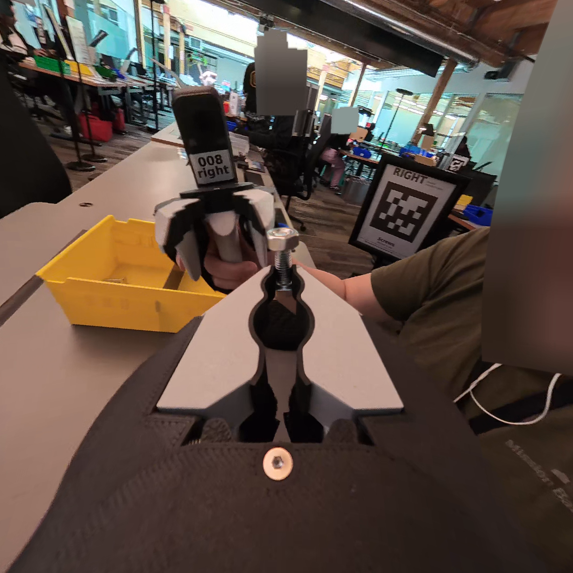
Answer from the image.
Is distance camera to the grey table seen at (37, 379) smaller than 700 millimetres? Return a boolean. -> True
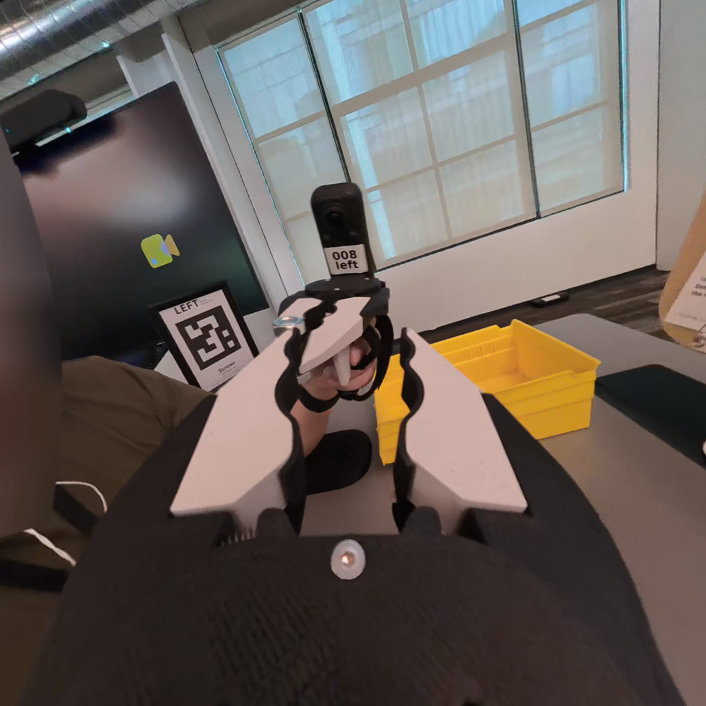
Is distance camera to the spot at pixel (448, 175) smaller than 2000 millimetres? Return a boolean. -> False
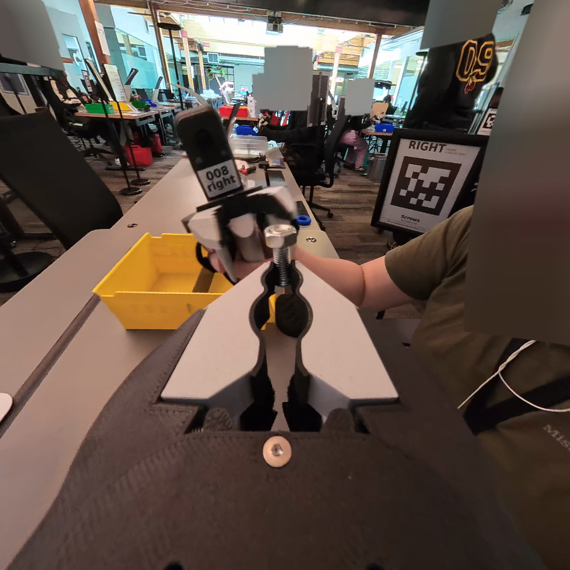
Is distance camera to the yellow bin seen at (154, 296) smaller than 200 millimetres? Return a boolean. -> False
